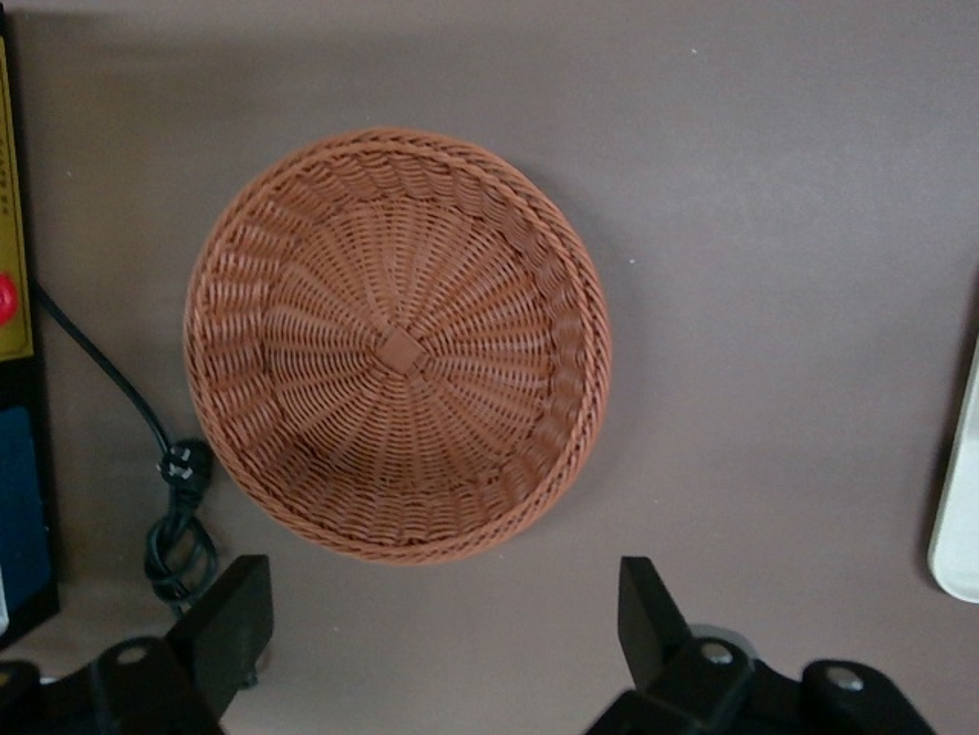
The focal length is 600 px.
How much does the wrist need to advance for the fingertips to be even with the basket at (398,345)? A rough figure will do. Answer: Roughly 0.28 meters.
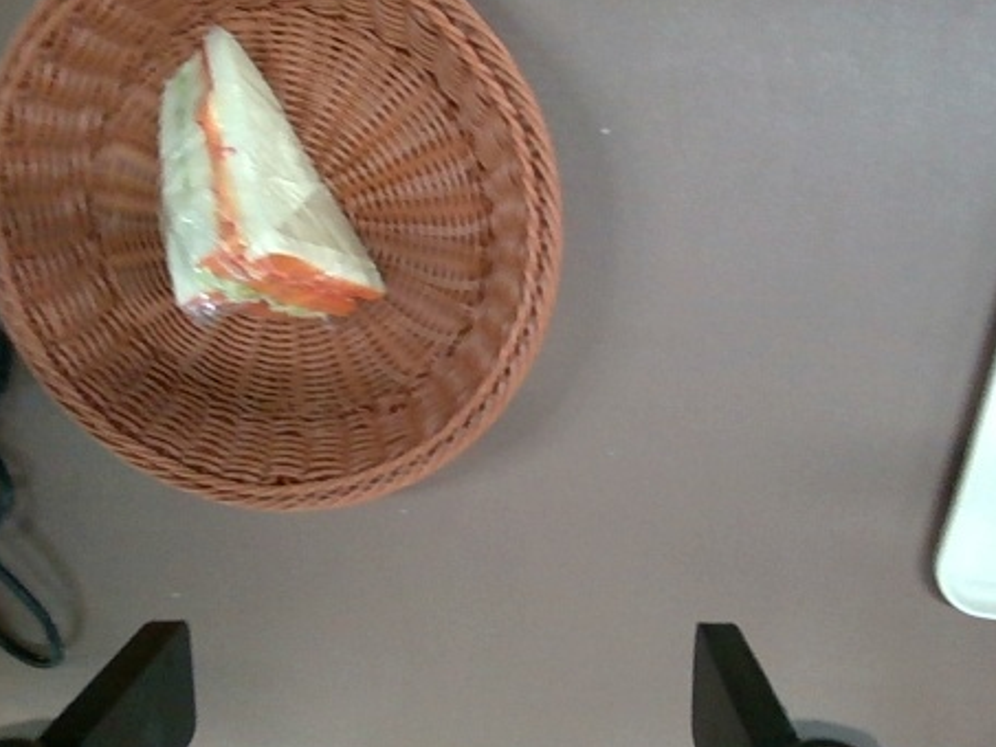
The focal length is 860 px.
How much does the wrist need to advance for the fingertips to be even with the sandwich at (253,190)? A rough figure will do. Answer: Roughly 0.21 meters.
